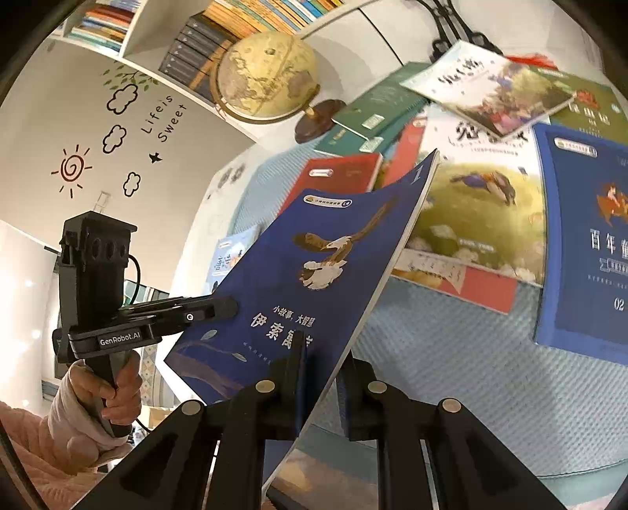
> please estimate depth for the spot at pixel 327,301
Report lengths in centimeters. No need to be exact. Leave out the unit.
14
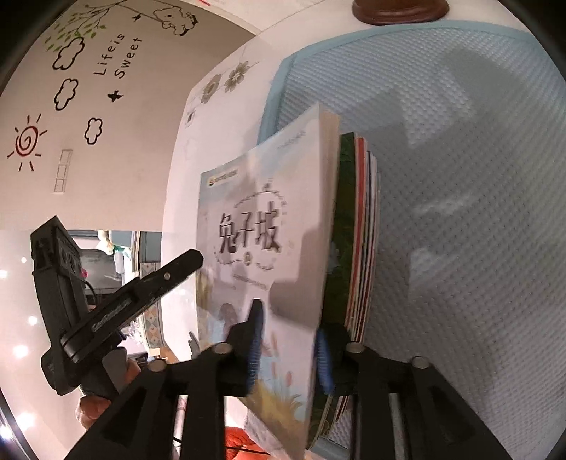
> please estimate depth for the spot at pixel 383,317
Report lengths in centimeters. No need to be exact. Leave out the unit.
14
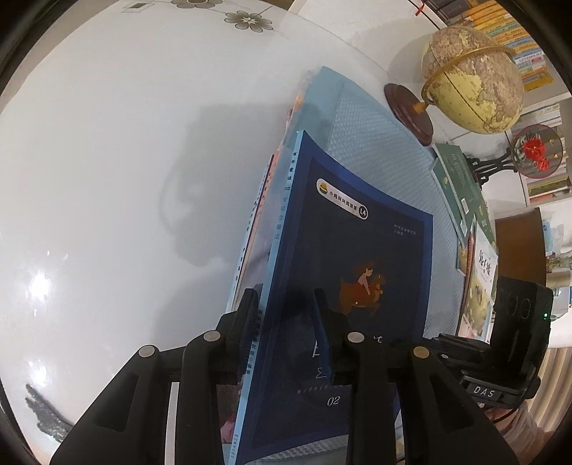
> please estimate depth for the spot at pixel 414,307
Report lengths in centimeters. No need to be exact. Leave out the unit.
17
